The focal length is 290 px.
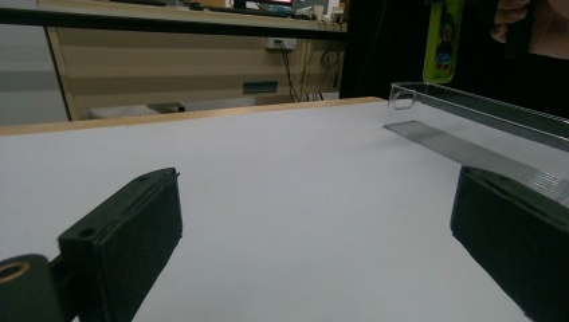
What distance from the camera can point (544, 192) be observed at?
321mm

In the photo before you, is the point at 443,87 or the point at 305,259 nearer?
the point at 305,259

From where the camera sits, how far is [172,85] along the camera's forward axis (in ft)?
4.623

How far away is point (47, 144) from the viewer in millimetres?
335

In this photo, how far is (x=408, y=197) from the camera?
304 mm

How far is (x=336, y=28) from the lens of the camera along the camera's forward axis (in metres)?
1.726

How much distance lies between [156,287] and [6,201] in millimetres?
169

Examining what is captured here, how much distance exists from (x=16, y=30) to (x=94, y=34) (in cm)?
23.3

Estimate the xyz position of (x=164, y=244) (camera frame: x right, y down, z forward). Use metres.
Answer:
(-0.035, 0.024, 0.083)

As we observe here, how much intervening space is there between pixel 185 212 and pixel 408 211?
208mm

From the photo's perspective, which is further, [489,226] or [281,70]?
[281,70]

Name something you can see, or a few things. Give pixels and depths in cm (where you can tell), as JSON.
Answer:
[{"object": "tray", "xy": [482, 112]}, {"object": "hanging phone case", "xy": [442, 40], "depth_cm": 41.6}]

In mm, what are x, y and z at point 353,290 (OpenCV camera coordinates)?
(46, 87, 195)

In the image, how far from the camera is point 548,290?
0.066 metres

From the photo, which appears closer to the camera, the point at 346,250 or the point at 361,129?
the point at 346,250

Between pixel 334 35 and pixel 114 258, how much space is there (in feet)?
4.846

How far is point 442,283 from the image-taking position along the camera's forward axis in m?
0.206

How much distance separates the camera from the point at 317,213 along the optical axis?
267 mm
